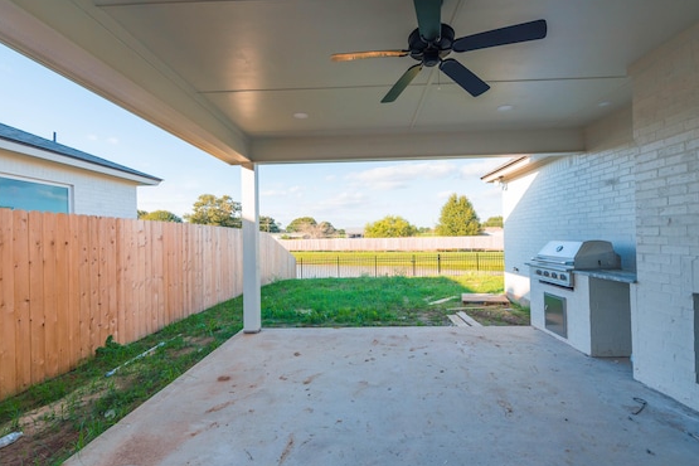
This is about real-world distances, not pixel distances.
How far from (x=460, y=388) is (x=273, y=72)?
3398 millimetres

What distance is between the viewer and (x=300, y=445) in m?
2.21

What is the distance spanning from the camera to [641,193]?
297 cm

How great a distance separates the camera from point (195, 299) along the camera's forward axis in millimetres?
6117

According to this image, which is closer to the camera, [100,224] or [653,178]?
[653,178]

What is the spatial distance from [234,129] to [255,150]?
574 millimetres

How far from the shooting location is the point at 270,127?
4479 millimetres

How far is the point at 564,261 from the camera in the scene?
4012mm

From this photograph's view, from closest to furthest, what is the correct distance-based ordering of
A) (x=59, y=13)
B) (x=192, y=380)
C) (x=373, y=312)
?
(x=59, y=13) → (x=192, y=380) → (x=373, y=312)

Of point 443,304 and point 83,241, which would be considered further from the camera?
point 443,304

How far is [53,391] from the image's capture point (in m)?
2.97

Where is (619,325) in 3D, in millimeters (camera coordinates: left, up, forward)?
(-3133, -1076, 3642)

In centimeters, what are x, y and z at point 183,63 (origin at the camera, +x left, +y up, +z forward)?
(143, 146, 284)

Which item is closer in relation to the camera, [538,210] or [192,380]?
[192,380]

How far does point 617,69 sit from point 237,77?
3625 mm

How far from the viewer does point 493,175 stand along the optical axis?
739 cm

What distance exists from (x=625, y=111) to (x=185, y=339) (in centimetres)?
654

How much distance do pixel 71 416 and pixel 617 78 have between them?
19.1 feet

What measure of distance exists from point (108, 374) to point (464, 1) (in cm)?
458

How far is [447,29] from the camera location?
2.15 metres

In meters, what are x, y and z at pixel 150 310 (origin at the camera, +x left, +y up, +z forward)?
(2.95, -1.16, 4.85)

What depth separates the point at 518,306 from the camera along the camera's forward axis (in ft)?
21.3

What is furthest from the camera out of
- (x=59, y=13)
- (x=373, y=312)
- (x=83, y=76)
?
(x=373, y=312)
